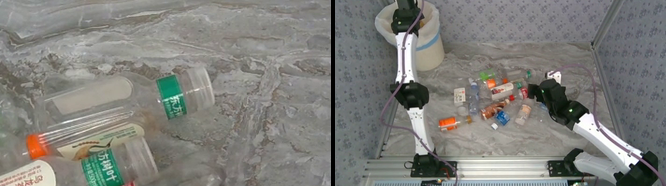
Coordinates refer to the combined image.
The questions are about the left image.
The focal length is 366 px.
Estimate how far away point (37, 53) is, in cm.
44.9
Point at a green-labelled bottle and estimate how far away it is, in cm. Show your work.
Location: (175, 95)
Opposite edges: (35, 125), (213, 100)
Size in pixels = √((213 - 35)² + (125 - 100)²) = 180 px
Real size ≈ 16.8 cm
Depth = focal length · real size / size in pixels = 366 · 16.8 / 180 = 34.2 cm
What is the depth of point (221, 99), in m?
0.374
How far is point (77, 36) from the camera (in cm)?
45.5
